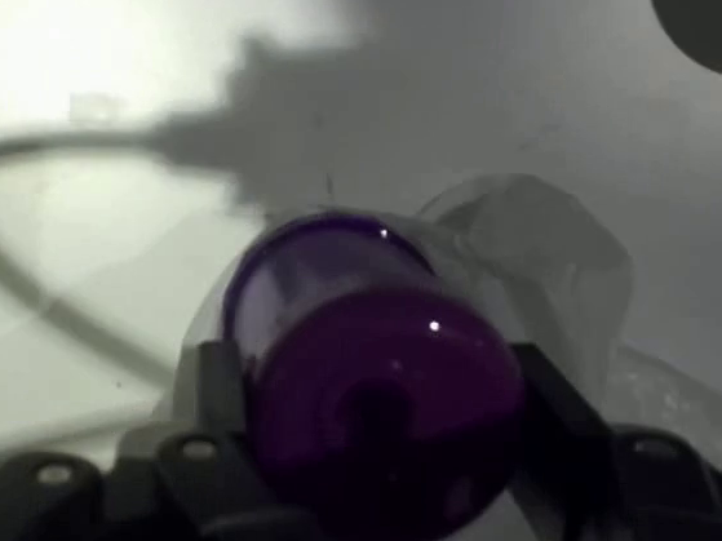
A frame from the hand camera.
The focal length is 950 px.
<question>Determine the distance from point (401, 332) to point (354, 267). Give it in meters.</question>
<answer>Around 0.021 m.</answer>
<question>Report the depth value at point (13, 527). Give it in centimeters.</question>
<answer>About 10.1 cm from the camera.</answer>
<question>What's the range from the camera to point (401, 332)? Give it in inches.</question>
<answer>Approximately 5.6 in.</answer>
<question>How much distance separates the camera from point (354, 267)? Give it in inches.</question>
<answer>It's about 6.3 in away.</answer>
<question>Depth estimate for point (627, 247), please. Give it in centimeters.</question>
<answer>It's about 25.0 cm away.</answer>
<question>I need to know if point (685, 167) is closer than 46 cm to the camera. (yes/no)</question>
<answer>Yes</answer>
